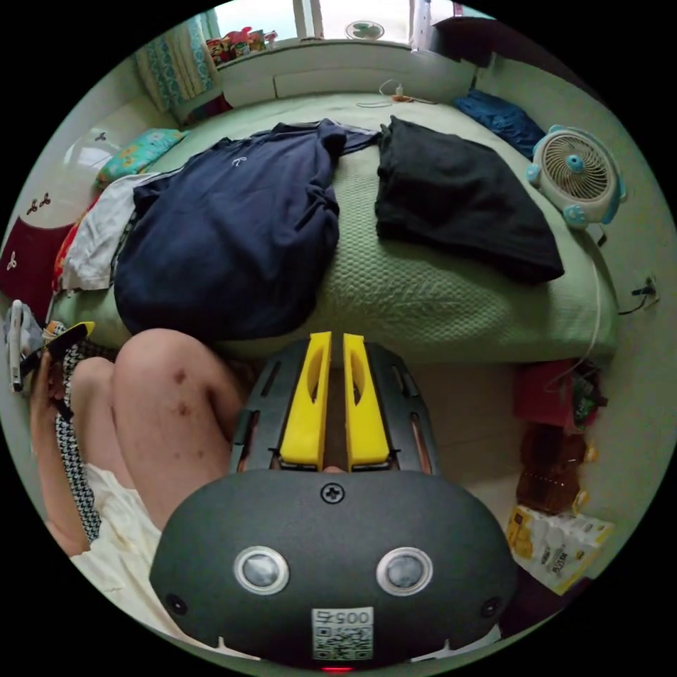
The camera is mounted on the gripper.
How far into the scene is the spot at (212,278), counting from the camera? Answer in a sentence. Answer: The spot at (212,278) appears at a camera distance of 7.9 in.
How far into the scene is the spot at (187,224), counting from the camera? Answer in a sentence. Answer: The spot at (187,224) appears at a camera distance of 9.2 in.
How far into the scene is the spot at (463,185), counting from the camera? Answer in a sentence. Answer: The spot at (463,185) appears at a camera distance of 6.9 in.
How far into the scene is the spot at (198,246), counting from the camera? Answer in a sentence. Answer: The spot at (198,246) appears at a camera distance of 8.5 in.
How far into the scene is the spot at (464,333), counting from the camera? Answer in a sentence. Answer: The spot at (464,333) appears at a camera distance of 7.8 in.
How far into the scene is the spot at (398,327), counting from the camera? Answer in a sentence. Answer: The spot at (398,327) appears at a camera distance of 8.0 in.
